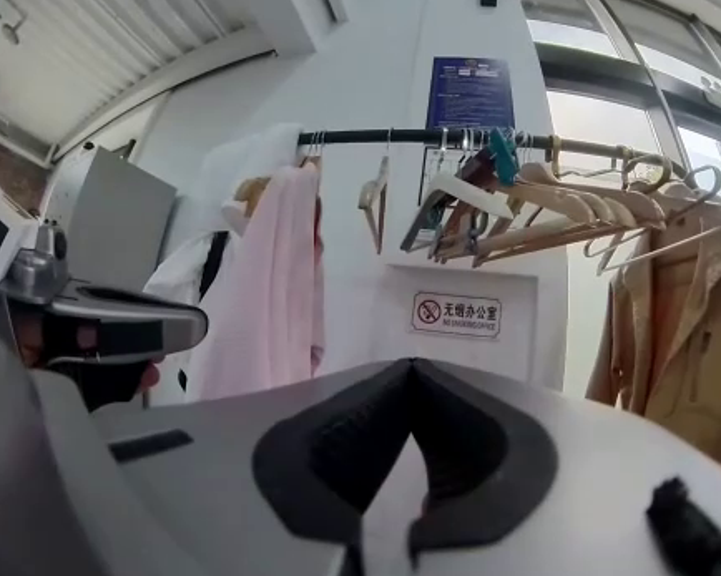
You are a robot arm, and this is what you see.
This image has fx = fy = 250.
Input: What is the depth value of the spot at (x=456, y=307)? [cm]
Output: 67.2cm.
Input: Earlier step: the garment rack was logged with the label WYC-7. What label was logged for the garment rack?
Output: The garment rack was logged with the label WYC-7.
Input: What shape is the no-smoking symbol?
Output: The no-smoking symbol is a circle with a slash through it.
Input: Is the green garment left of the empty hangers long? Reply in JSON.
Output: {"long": true, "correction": "The garment left of the empty hangers is pale pink, not green."}
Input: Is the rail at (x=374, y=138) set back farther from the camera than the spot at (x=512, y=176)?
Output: Yes.
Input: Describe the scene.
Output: A clothes rail runs across a white-walled room, with many mostly empty hangers, a pale pink garment on the left and a tan one on the right. A no-smoking sign and a blue poster are on the wall behind, and there are windows at the upper right. Grey and black gripper parts fill the foreground.
